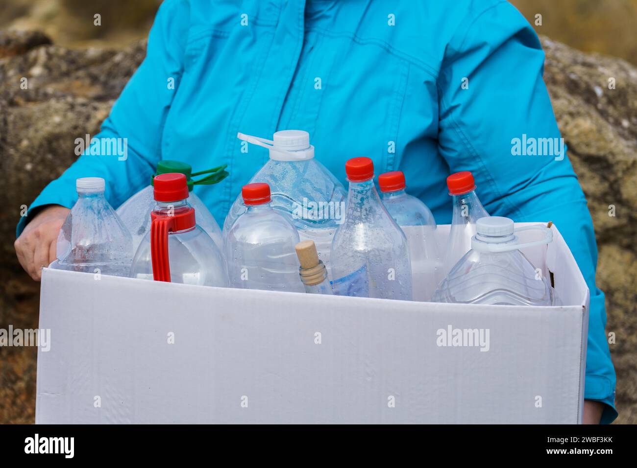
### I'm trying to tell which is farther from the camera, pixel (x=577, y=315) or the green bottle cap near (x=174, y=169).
I'd go with the green bottle cap near (x=174, y=169).

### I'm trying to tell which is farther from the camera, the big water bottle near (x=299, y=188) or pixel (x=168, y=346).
I'd go with the big water bottle near (x=299, y=188).

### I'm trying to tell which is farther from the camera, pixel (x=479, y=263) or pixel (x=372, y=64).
I'd go with pixel (x=372, y=64).

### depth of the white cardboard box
I'd estimate 109.8 cm.

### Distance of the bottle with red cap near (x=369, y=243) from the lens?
The bottle with red cap near (x=369, y=243) sits about 119.1 cm away.

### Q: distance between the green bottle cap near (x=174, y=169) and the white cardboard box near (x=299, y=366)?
Looks like 32.7 cm.

